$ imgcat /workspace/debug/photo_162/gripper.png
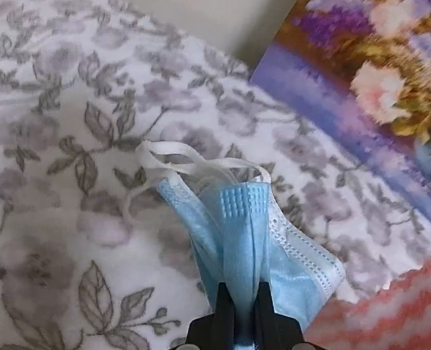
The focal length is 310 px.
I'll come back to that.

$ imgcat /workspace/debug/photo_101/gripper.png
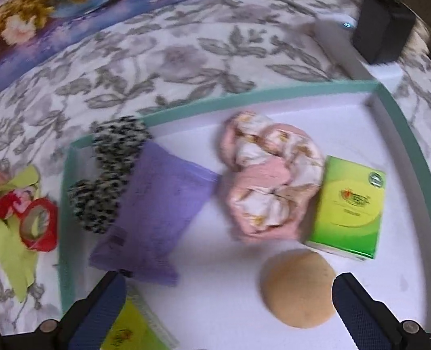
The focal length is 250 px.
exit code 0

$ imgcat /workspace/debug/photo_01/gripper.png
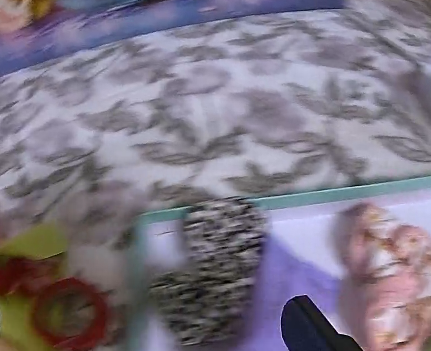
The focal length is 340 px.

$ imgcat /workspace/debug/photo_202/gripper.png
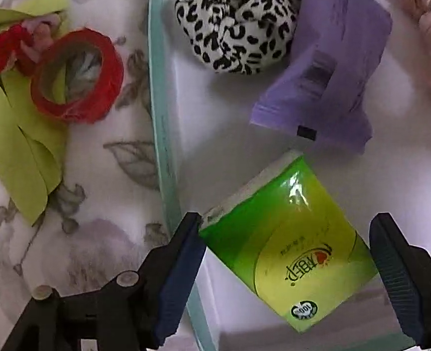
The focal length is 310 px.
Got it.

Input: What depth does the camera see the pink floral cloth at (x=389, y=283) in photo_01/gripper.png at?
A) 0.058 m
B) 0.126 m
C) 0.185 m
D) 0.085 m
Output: C
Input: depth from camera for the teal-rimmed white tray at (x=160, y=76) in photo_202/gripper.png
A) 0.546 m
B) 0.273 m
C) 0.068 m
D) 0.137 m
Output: D
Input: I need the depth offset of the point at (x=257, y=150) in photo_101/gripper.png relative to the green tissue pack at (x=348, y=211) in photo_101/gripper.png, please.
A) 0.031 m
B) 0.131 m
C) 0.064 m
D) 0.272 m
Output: A
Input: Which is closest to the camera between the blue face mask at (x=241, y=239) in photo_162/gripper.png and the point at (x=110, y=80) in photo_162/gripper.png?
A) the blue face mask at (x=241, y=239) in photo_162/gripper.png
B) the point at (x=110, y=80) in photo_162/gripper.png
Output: A
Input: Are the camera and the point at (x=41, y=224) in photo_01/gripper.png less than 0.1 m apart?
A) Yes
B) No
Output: B
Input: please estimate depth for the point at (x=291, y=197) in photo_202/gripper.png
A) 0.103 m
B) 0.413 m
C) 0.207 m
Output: A
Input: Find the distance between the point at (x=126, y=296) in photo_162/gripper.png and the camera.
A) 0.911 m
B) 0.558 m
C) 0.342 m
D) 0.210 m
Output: D
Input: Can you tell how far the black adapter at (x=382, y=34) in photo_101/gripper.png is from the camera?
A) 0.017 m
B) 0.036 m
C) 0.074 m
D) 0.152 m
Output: D
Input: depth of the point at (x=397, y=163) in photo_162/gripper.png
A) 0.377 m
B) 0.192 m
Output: A
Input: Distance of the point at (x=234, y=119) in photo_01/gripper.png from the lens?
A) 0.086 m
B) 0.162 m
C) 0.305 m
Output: C
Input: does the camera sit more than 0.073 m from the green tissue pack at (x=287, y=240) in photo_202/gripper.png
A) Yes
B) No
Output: A
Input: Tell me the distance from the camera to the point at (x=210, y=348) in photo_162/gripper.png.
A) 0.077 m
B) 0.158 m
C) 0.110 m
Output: A
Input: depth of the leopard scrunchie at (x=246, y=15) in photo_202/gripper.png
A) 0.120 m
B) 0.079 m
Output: A
